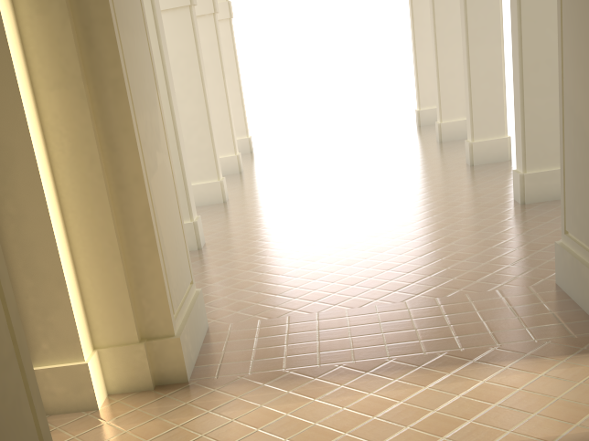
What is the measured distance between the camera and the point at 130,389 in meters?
6.77

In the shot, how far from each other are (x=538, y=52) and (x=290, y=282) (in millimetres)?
4733

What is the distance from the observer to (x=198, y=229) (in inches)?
471

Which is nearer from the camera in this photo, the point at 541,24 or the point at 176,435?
the point at 176,435

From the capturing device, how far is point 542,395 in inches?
225

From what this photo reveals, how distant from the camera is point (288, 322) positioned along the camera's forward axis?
8068mm

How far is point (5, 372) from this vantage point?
10.8 ft

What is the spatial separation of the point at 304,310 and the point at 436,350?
75.2 inches

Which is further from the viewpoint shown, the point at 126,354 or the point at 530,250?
the point at 530,250

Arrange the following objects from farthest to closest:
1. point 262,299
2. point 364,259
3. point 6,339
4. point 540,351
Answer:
point 364,259, point 262,299, point 540,351, point 6,339

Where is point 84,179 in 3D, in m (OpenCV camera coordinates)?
(-1.68, -0.33, 6.45)

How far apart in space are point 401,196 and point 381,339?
663 centimetres

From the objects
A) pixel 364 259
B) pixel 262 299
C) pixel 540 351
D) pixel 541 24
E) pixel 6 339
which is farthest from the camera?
pixel 541 24

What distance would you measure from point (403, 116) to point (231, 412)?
21157mm

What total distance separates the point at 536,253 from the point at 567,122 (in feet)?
6.98

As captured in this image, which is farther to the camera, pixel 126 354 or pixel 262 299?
pixel 262 299

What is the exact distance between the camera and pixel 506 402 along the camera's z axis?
5.69m

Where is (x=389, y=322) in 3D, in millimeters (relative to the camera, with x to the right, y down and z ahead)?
(900, 973, 7663)

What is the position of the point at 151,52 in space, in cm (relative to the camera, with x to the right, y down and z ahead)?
(-133, -153, 766)

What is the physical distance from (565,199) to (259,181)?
10501 mm

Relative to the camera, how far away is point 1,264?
3.44 metres

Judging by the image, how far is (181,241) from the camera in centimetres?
777

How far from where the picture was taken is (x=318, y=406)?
6.00 metres
